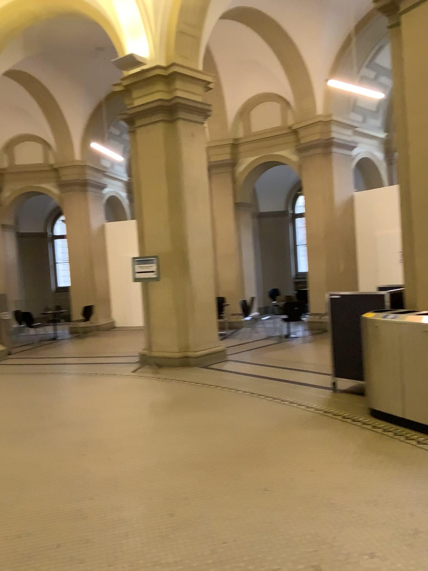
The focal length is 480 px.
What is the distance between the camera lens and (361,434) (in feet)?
13.6

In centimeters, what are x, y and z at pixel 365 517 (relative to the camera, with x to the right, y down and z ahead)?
(90, 139, 284)

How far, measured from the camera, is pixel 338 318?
196 inches

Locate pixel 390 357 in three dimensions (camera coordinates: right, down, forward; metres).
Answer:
(1.57, 0.65, 4.26)

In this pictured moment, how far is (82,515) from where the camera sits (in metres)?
3.09

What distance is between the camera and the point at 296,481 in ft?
11.0

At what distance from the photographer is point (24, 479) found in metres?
3.69

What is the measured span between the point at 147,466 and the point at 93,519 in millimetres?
785

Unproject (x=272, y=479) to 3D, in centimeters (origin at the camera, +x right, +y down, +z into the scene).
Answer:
(41, 140, 340)

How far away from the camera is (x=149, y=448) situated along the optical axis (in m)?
4.14

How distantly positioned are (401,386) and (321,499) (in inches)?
62.8

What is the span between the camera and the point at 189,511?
9.99ft

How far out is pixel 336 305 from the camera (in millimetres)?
4957

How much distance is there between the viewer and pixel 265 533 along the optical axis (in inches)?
108
